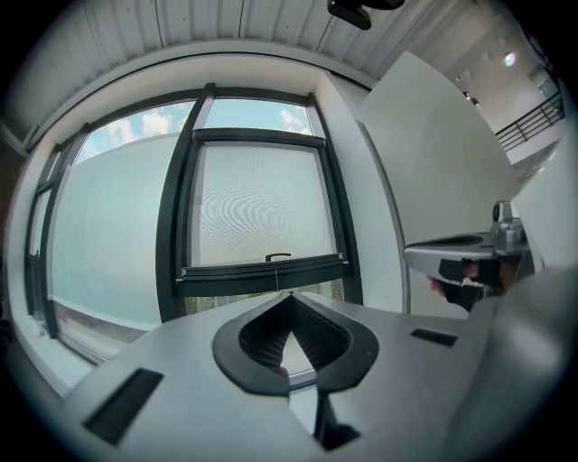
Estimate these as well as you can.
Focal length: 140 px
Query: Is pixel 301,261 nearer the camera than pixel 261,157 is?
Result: Yes.
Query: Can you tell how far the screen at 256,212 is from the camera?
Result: Roughly 0.72 m.
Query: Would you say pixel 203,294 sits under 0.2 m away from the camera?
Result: No.
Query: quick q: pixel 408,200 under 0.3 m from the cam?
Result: No.
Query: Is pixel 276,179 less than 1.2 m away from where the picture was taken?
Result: Yes.
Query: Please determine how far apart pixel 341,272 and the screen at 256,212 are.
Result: Roughly 0.57 m.
